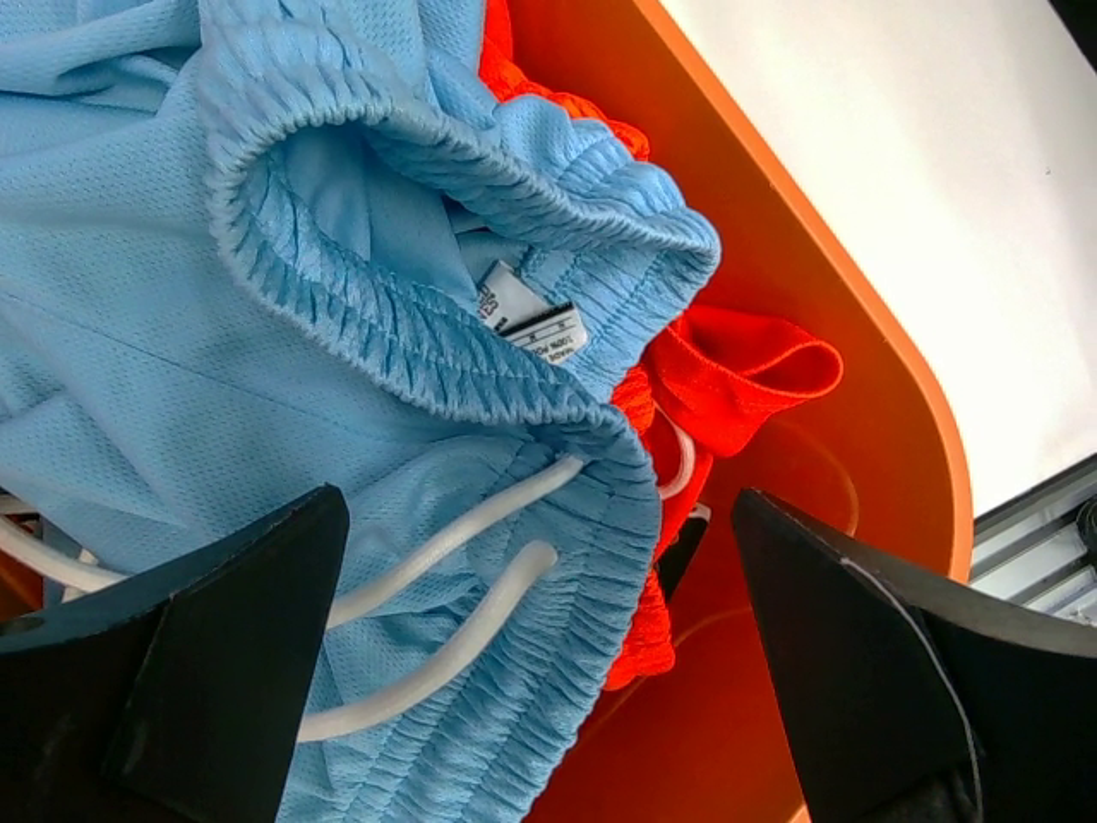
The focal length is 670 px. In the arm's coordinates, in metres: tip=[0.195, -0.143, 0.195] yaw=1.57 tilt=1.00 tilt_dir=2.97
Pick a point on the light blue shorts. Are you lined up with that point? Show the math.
Light blue shorts: at (259, 343)
Spot straight below the gripper: (527, 503)
Error right in the image ≈ -0.065 m
Error up in the image ≈ 0.039 m
Image right, in the arm's axes = (cos(yaw), sin(yaw)) = (cos(1.57), sin(1.57)) = (0.001, 1.000)
Image up, in the arm's axes = (-sin(yaw), cos(yaw)) = (-1.000, 0.001)
Move = error right × image right + error up × image up = -0.065 × (0.001, 1.000) + 0.039 × (-1.000, 0.001) = (-0.039, -0.065) m
Goal = tip + move = (0.195, -0.143) + (-0.039, -0.065) = (0.156, -0.208) m
Distance to move = √((-0.039)² + (-0.065)²) = 0.076 m
Lined up (within 0.02 m)? 0.076 ≥ 0.02, so no
